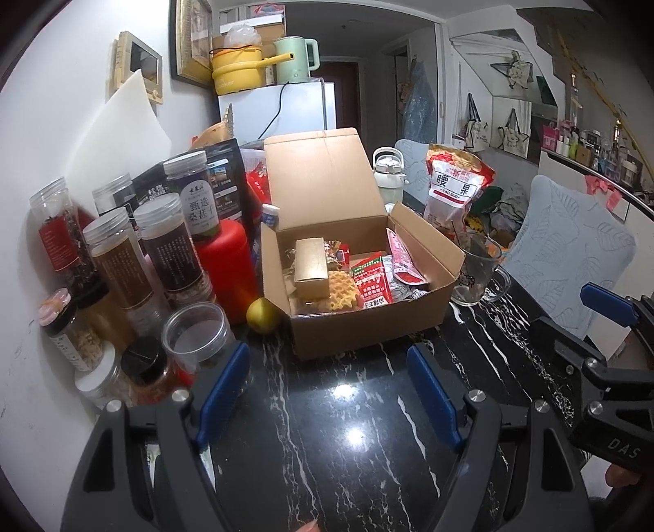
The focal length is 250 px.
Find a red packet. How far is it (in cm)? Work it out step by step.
Pixel: (368, 274)
Edges: (356, 284), (386, 277)
Size in the image = sqrt((386 - 356)^2 + (284 - 277)^2) = 31 px
True size: about 4.9 cm
Distance = focal length * true size / size in the image = 250 * 4.9 / 31 = 39.5 cm
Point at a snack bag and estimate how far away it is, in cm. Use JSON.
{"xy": [460, 176], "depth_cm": 45.5}
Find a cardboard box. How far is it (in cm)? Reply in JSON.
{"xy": [323, 187], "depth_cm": 49.6}
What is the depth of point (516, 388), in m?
0.254
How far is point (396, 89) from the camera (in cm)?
244.7
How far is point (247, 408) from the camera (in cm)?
27.7
